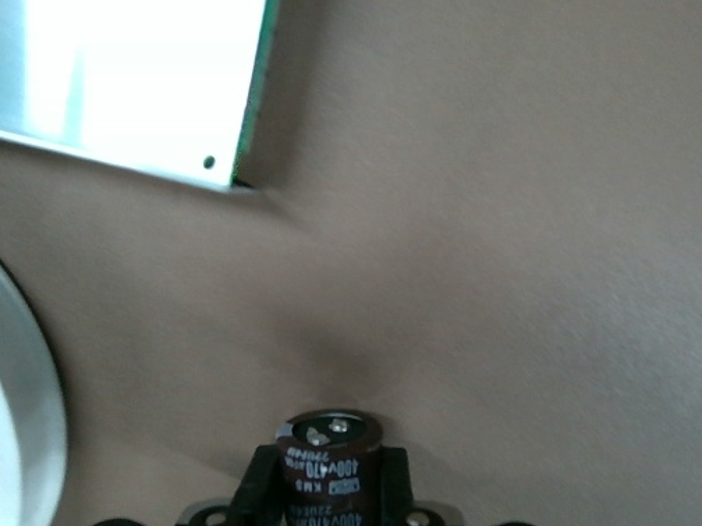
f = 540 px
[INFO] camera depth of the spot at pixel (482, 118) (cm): 14.8
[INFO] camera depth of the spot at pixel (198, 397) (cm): 16.0
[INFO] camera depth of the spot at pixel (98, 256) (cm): 15.6
